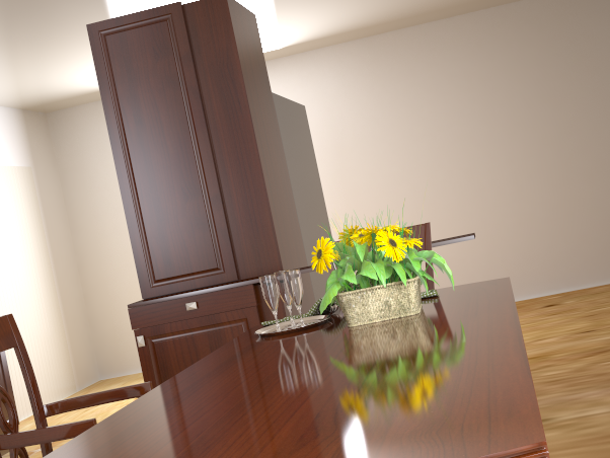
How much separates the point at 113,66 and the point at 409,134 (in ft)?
11.7

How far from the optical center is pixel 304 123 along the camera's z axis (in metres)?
5.70

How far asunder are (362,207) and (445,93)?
120 centimetres

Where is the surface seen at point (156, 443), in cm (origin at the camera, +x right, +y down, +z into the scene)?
(-21, 30, 130)

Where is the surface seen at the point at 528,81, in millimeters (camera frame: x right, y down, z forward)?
(1864, -1230, 7340)

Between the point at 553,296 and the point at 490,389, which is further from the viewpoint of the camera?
the point at 553,296

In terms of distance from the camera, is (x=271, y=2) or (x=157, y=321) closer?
(x=157, y=321)

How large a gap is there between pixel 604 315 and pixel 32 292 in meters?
4.45

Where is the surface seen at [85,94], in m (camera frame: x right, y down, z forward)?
(-1.86, -1.14, 7.70)

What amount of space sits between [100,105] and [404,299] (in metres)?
6.51

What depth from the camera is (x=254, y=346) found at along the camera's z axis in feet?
7.02

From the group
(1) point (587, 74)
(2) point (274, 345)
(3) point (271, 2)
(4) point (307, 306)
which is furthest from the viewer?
(1) point (587, 74)

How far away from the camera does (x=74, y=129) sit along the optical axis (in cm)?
817

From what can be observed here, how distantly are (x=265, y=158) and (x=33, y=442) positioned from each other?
261 centimetres

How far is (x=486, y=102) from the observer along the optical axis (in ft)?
24.3

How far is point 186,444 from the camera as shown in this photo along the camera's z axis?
4.11 ft

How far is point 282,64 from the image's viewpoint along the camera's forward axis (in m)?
7.75

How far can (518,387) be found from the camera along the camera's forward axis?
1.15m

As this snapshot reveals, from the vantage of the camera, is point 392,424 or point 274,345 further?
point 274,345

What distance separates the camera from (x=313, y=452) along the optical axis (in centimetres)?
106

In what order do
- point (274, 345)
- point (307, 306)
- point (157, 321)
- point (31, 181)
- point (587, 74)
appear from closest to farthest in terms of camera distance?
point (274, 345)
point (157, 321)
point (307, 306)
point (587, 74)
point (31, 181)

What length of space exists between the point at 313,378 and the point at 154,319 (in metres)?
2.90

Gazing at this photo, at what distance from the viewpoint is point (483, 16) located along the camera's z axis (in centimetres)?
738
